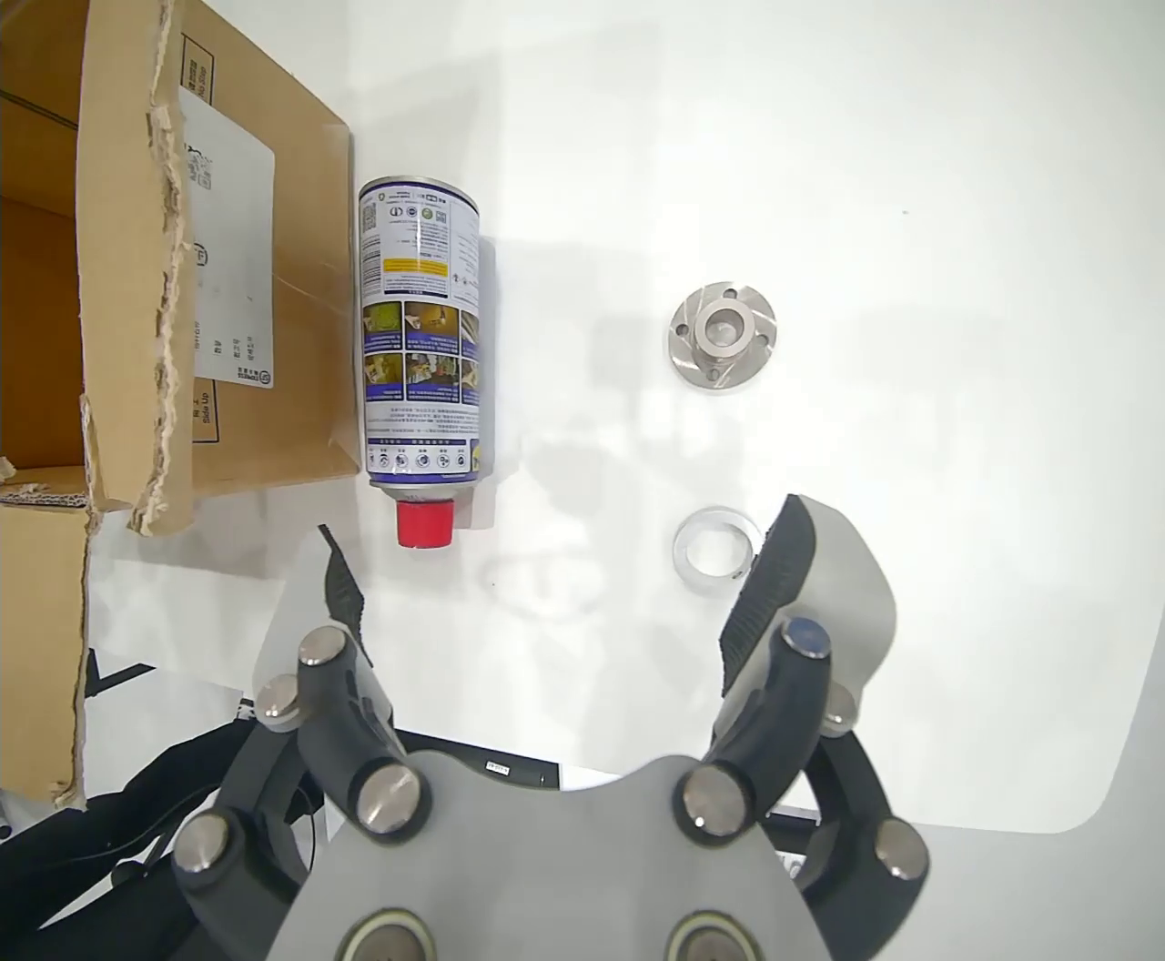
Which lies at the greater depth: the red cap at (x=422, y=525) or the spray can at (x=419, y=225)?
the red cap
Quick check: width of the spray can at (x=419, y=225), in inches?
2.4 inches
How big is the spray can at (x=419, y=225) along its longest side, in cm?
20.1 centimetres
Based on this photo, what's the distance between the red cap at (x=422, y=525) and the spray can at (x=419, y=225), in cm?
16.3 centimetres
